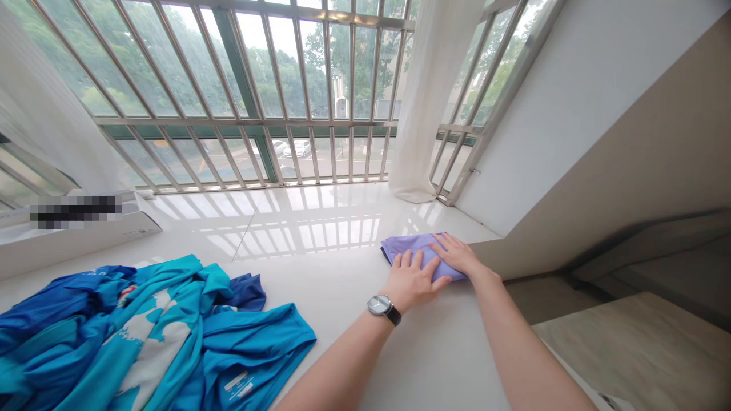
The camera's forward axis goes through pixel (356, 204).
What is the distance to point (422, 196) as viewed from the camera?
2.918ft

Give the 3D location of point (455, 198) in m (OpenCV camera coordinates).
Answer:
(0.467, -0.035, 0.832)

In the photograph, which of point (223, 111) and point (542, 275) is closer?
point (223, 111)

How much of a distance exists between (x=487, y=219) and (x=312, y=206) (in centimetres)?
97.8

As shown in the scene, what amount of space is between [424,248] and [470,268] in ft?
0.38

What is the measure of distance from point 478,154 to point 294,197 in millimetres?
999

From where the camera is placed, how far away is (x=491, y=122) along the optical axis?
0.61 meters

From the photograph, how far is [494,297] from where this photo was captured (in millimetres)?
308

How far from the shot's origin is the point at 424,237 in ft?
1.64

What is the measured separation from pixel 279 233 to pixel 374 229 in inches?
30.26

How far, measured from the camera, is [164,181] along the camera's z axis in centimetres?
90.1

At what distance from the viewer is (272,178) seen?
1.07m

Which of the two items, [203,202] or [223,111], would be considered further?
[203,202]

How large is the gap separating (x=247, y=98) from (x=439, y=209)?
3.623 ft

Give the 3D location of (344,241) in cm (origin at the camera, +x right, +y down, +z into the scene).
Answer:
(-10.4, 43.1, 158.6)

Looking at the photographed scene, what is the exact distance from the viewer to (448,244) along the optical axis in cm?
45.9

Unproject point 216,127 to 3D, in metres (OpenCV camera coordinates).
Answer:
(-0.607, -0.440, 0.765)

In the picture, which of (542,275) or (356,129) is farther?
(542,275)

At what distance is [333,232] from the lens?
4.872 ft

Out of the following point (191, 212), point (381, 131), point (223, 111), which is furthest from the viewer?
point (191, 212)

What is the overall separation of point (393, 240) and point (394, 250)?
3.6cm

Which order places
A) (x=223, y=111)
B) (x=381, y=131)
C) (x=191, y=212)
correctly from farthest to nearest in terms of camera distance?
1. (x=191, y=212)
2. (x=381, y=131)
3. (x=223, y=111)

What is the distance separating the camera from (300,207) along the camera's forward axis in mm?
1214
